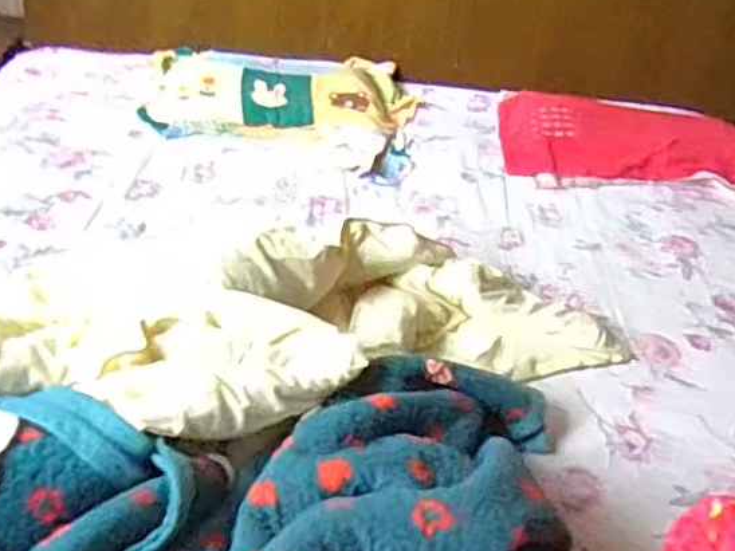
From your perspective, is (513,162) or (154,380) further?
(513,162)

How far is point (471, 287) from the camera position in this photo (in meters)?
1.241

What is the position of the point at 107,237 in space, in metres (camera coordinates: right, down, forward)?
(-0.439, -0.064, 1.309)

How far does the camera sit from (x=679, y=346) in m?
1.303

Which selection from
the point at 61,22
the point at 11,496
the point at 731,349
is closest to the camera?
the point at 11,496

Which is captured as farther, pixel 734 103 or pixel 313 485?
pixel 734 103

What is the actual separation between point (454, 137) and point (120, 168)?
70.9 cm

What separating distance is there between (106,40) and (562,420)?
4.417ft

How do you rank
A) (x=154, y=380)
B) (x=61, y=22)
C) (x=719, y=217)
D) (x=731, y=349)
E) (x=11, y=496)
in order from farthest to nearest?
(x=61, y=22)
(x=719, y=217)
(x=731, y=349)
(x=154, y=380)
(x=11, y=496)

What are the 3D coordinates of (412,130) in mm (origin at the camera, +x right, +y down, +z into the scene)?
(96, -314, 1697)

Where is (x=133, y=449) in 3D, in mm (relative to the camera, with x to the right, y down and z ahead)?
(-247, 183, 827)

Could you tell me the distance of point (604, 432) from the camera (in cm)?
114.1

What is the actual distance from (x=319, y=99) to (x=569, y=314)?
29.71 inches

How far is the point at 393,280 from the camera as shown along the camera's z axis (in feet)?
4.018

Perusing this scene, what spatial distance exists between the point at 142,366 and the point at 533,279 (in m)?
0.746

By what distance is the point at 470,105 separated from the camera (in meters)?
1.844

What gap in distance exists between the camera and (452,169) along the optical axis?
1.625 metres

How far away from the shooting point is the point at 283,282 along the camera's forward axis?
1.050m

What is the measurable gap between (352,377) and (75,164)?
807mm

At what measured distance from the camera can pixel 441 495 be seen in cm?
76.0

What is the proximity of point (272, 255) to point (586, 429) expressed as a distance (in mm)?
509

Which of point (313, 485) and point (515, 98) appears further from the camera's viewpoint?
point (515, 98)

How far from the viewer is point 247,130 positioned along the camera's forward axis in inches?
64.39
